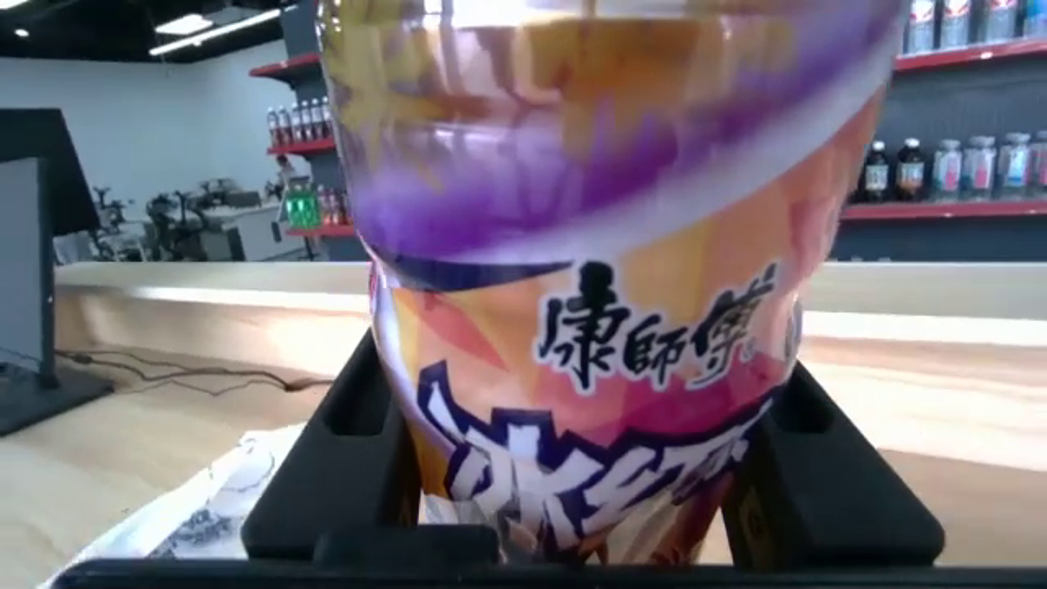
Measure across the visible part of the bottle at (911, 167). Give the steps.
Physical span: about 18.0 cm
Endpoints: (911, 138), (911, 202)
Apparent span = 202 - 138 = 64 px
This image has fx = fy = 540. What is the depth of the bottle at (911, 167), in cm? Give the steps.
Distance from the camera = focal length * physical span / apparent span = 540 * 18.0 / 64 = 151.9 cm
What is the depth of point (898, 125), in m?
1.657
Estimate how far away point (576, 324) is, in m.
0.061
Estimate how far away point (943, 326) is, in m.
0.337
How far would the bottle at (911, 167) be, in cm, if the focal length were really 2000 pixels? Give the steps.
Distance from the camera = focal length * physical span / apparent span = 2000 * 18.0 / 64 = 562.5 cm
